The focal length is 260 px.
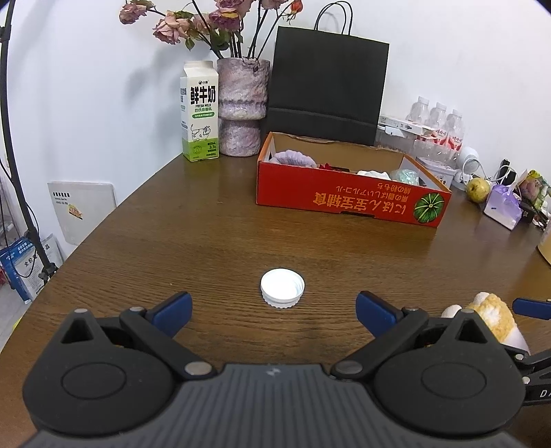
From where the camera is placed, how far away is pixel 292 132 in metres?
0.549

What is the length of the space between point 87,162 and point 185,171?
22.75 inches

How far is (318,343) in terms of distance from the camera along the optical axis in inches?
7.85

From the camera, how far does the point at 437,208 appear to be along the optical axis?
0.366 meters

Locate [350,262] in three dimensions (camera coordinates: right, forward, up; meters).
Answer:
(0.090, 0.294, -0.038)

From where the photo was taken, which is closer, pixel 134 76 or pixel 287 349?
pixel 287 349

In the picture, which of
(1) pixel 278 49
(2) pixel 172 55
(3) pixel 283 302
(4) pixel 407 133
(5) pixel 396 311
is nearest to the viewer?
(5) pixel 396 311

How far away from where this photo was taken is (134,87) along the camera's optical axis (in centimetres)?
60.0

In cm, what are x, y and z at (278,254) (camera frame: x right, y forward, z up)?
(0.4, 29.7, -2.9)

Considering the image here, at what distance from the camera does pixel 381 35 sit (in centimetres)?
48.1

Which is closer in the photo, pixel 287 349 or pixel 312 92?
pixel 287 349

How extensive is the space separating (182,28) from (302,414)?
1.821 ft

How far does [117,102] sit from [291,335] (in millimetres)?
821

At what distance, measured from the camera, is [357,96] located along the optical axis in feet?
1.598

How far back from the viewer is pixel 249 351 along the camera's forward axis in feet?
0.620

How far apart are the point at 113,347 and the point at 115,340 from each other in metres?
0.029

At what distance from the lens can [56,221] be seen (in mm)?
902

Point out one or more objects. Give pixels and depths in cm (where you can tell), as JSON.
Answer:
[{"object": "dark brown wooden table", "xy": [172, 241], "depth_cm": 30.0}, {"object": "white-and-green milk carton", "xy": [200, 112], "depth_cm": 49.7}, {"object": "white ribbed plastic bottle cap", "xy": [282, 288], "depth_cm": 22.9}, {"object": "fluffy yellow-and-white plush toy", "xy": [492, 315]}, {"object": "green pumpkin", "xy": [428, 208], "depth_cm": 36.7}]
